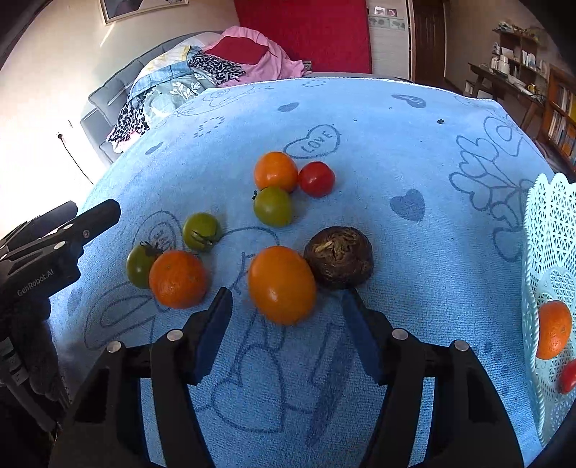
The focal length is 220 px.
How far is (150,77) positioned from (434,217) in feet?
4.45

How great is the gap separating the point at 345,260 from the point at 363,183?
92mm

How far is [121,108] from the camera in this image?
1.11m

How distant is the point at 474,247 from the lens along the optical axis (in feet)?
0.40

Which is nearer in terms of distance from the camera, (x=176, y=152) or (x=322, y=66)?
(x=176, y=152)

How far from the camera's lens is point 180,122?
0.36 meters

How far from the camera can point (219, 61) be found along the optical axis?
102.2 centimetres

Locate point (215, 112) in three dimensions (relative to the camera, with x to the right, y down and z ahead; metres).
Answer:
(-0.130, -0.230, 0.351)

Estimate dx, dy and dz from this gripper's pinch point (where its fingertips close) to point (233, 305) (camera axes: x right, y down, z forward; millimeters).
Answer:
(-34, 7, 4)

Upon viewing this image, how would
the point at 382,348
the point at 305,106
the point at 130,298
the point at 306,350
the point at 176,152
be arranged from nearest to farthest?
the point at 382,348 → the point at 306,350 → the point at 130,298 → the point at 176,152 → the point at 305,106

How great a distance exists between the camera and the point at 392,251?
0.447 feet

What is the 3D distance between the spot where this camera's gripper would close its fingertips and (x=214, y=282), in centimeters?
5.3

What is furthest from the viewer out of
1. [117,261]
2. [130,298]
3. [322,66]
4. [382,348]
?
[322,66]

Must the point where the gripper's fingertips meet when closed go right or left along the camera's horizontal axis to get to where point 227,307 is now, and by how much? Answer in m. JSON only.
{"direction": "left", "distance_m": 0.030}

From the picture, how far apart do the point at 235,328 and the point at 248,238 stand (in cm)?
6.8

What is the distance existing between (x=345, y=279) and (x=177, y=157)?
0.877 ft

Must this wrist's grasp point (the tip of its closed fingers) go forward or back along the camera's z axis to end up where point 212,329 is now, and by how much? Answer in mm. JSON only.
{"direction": "back", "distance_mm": 46}

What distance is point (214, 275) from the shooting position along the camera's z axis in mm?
149

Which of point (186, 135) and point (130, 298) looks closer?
point (130, 298)

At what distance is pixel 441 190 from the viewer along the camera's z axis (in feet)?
0.52

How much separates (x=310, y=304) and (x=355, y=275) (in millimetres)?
30

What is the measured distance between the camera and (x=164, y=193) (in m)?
0.22

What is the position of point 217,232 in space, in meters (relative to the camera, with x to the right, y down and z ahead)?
(-0.049, -0.003, 0.155)

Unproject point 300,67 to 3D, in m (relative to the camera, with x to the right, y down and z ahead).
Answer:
(0.137, -1.570, 1.630)

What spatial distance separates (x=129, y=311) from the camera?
0.14 metres

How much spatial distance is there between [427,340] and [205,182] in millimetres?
233

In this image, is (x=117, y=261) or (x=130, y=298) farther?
(x=117, y=261)
